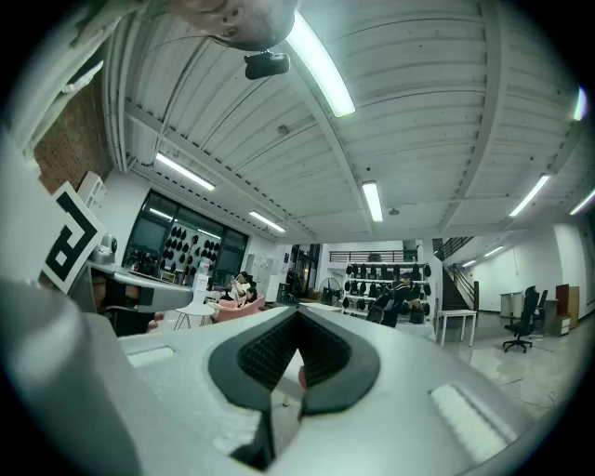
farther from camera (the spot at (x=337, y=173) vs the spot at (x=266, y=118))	spot at (x=337, y=173)
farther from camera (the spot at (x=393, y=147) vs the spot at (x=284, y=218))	spot at (x=284, y=218)
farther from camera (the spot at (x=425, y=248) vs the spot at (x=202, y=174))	spot at (x=425, y=248)
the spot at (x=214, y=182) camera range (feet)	9
